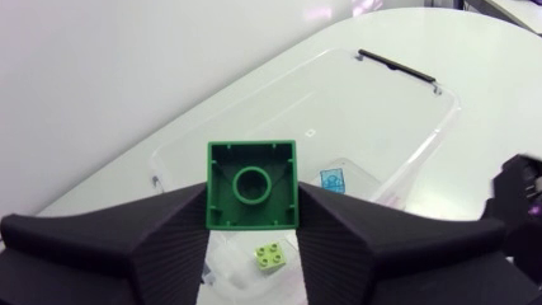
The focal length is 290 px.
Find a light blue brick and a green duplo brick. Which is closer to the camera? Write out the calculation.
Light blue brick: pixel (334, 179), depth ~ 38.1 cm
Green duplo brick: pixel (253, 183), depth ~ 10.7 cm
Depths: 10.7 < 38.1
Closer to the camera: green duplo brick
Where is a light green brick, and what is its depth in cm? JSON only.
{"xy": [269, 257], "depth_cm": 31.7}
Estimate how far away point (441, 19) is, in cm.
74.4
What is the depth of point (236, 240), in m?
0.367
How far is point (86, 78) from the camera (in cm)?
48.0
